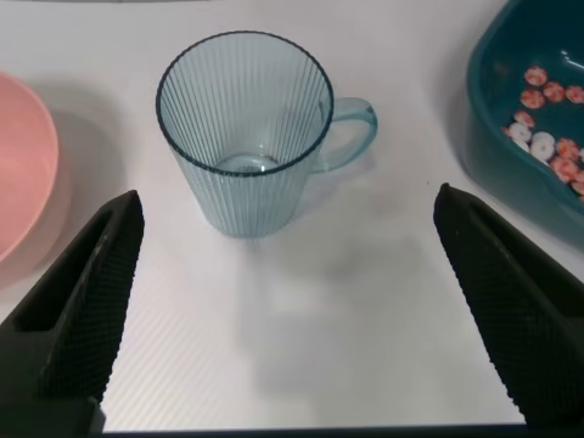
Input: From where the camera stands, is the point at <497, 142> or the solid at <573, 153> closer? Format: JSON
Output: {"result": "point at <497, 142>"}
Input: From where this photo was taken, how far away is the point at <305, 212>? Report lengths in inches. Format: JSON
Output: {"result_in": 11.1}
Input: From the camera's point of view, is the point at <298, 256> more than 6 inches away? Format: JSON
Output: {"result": true}
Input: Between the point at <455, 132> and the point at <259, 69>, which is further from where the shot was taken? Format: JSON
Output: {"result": "point at <455, 132>"}
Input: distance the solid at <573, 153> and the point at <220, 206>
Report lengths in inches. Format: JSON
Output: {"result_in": 10.7}
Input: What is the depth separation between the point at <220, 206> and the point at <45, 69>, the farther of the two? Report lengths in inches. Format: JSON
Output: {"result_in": 4.0}
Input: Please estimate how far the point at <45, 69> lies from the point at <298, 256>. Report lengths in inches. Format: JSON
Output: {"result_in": 10.4}
